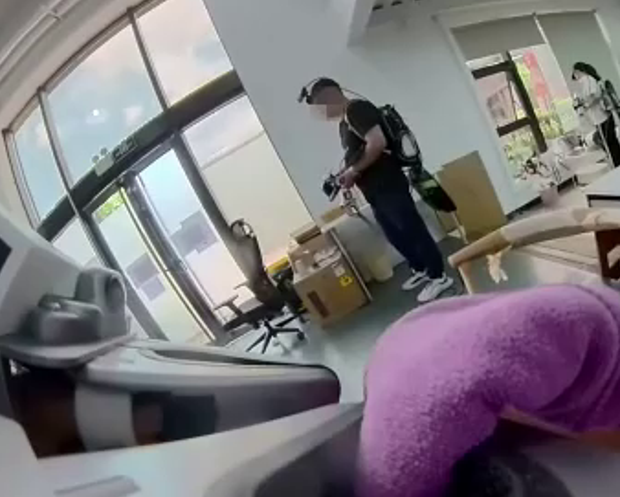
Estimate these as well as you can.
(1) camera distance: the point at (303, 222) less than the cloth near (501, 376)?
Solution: No
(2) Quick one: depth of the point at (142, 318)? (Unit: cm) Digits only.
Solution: 344.4
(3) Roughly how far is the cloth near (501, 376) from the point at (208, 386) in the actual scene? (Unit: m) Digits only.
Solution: 0.091
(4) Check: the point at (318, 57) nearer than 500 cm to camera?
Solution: Yes
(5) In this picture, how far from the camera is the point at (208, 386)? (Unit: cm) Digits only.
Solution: 9.1
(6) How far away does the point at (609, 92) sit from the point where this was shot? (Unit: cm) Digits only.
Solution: 168.5
